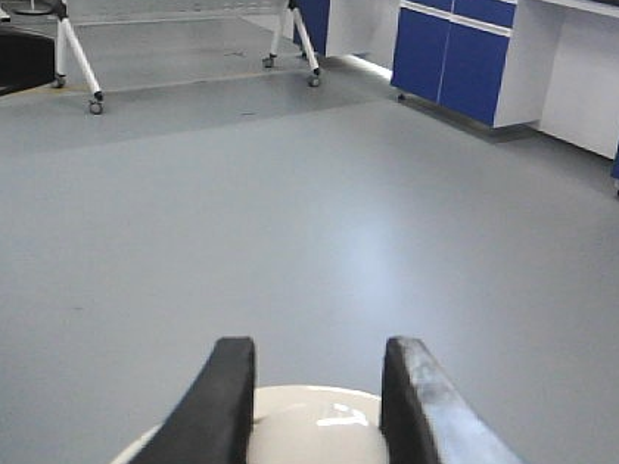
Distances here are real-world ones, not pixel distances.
As the crow flies, the spot at [289, 124] to the spot at [591, 214] is 1.5 m.
In this image, the depth of the spot at [537, 450] is roughly 1.6 m.
The distance of the spot at [149, 93] from the spot at [487, 305] is about 2.4 m.
